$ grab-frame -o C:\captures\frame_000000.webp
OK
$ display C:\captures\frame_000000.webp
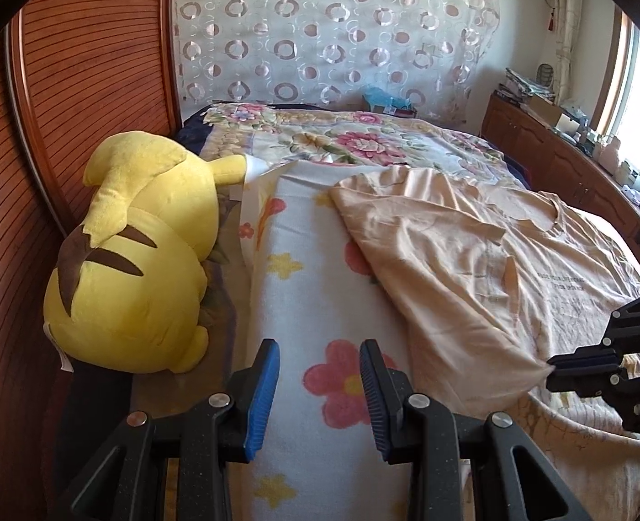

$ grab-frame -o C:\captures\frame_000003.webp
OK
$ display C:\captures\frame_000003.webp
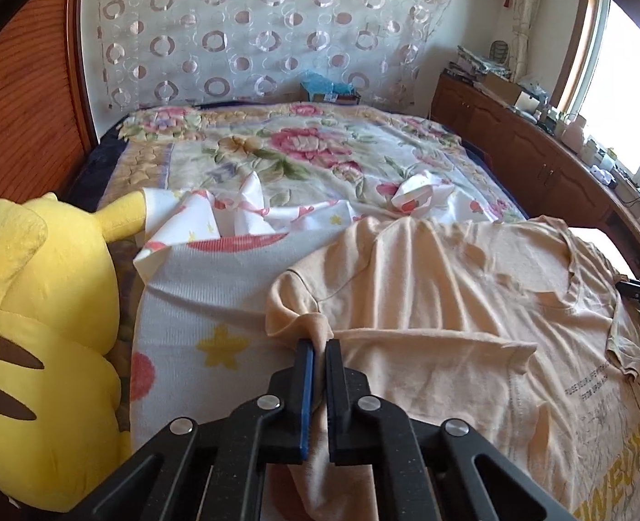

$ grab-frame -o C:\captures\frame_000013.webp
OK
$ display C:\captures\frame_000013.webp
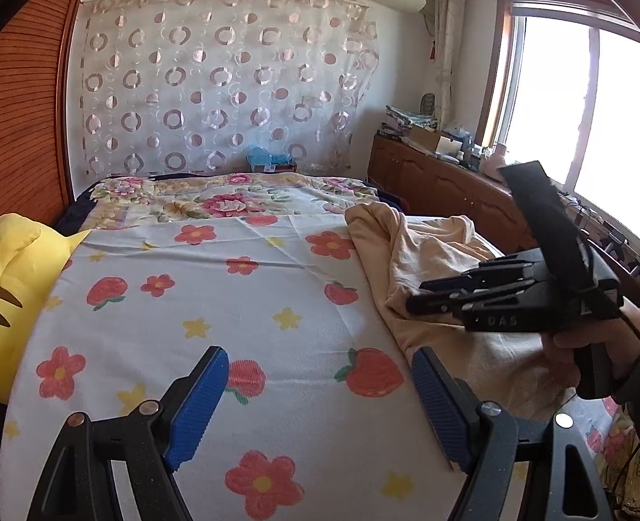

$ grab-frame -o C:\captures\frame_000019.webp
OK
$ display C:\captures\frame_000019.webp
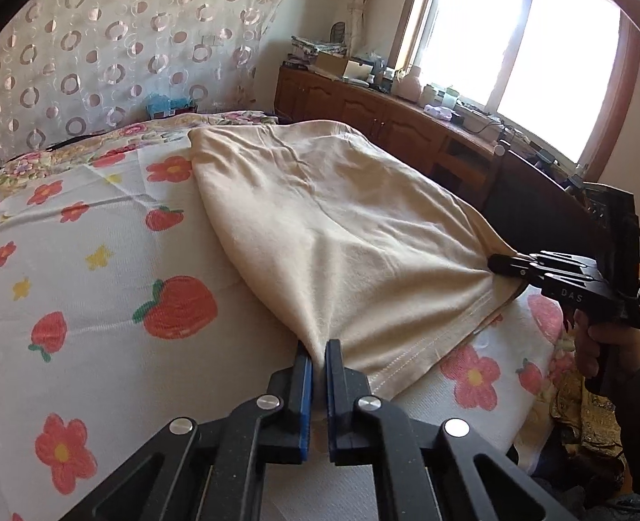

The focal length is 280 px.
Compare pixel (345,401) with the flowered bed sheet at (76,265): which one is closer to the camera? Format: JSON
{"value": "pixel (345,401)"}
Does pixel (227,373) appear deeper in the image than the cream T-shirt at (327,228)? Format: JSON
{"value": false}
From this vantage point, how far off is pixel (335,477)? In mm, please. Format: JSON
{"value_mm": 103}
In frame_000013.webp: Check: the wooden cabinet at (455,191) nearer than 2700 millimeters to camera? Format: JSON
{"value": true}
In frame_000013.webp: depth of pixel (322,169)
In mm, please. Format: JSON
{"value_mm": 2143}
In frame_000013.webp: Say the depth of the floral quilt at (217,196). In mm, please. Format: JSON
{"value_mm": 1084}
